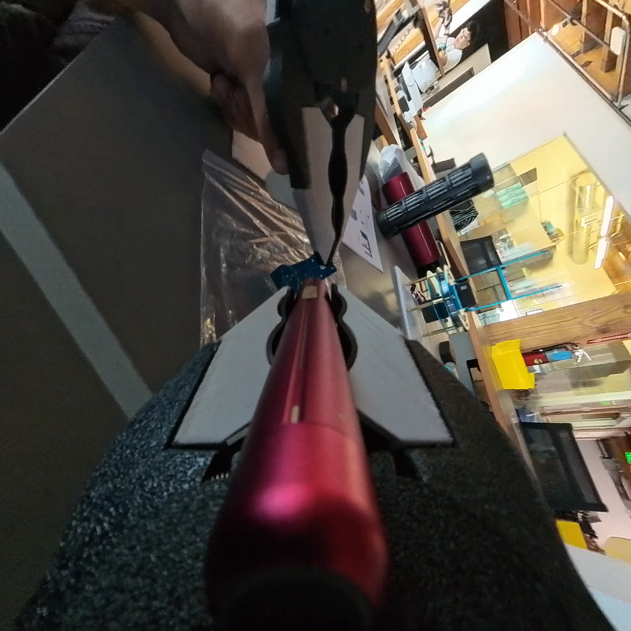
As seen in the photo, which lies farther from the camera: point (313,189) or point (244,180)? -> point (244,180)
What's the length of the vector from point (244,180) to point (443,324) in inches? -> 14.9
Is it point (443,324) or point (23,175) that's farther from the camera? -> point (443,324)
How far does point (486,10) lie from the point of view of this shot in inches? -> 190.3
What's the distance from my viewpoint to point (590,75) in inches? -> 162.5
Any idea how far point (384,430) is from point (486,10) in inches? -> 314.6
Please give distance of point (23,175) from point (590,75). Report lengths in inches. -> 276.1
Find out if point (384,430) is farther than 6 inches from the camera -> no
